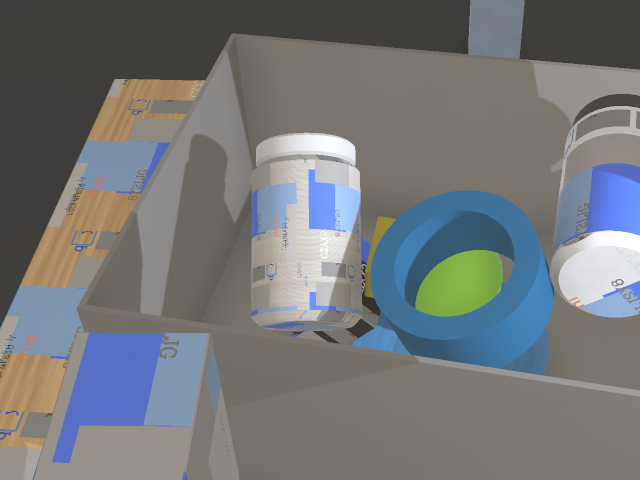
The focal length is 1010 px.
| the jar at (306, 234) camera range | 0.66 metres |
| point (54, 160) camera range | 2.41 metres |
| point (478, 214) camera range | 0.64 metres |
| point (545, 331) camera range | 0.75 metres |
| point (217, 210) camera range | 0.81 metres |
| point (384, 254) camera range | 0.65 metres |
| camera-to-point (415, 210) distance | 0.66 metres |
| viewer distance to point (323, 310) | 0.65 metres |
